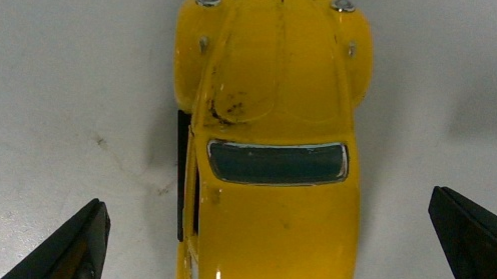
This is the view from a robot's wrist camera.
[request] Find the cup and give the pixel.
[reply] can't see any cup
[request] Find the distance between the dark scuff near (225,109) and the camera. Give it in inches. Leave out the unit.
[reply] 3.2
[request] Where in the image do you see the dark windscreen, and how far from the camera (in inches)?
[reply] (276,163), 3.2 in
